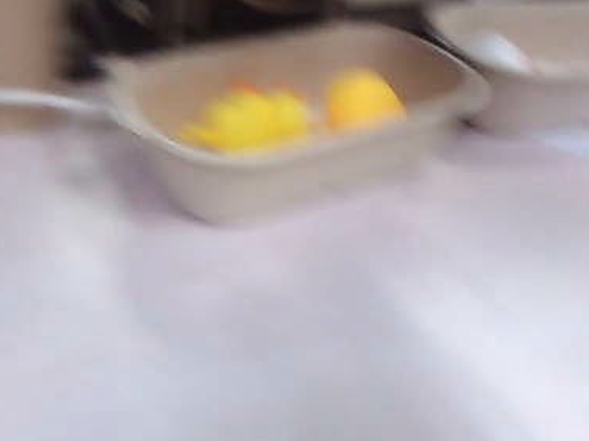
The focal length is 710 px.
- front-most of pixel <459, 400>, pixel <211, 245>: Pixel <459, 400>
- more remote of pixel <453, 245> and pixel <255, 87>: Pixel <255, 87>
- measured depth of pixel <338, 143>: 0.321m
- pixel <537, 21> camera distance: 0.489m
- distance camera to pixel <440, 165>: 0.400m
- d(pixel <440, 165>, pixel <453, 245>): 0.073m
